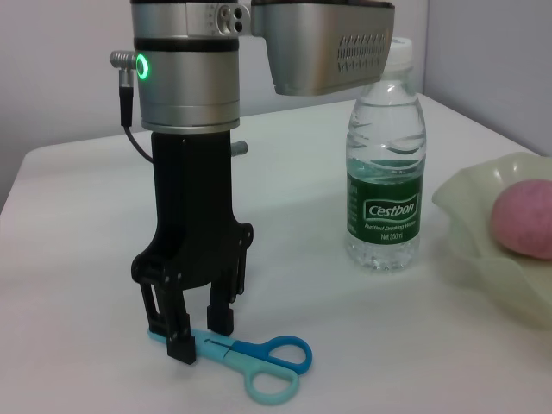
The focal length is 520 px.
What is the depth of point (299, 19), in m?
0.256
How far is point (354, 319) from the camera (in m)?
0.380
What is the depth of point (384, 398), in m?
0.316
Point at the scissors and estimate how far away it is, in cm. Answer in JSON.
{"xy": [247, 358], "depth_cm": 34.5}
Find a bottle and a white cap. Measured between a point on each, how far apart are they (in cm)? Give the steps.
Bottle: pixel (385, 137), depth: about 37.5 cm
White cap: pixel (399, 60), depth: about 35.6 cm
Difference across the image: about 5.0 cm
Depth difference = 37.5 - 35.6 = 1.9 cm
Distance = sqrt(difference across the image^2 + depth difference^2) = sqrt(5.0^2 + 1.9^2) = 5.3 cm
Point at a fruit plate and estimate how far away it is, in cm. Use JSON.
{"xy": [516, 280], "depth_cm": 33.3}
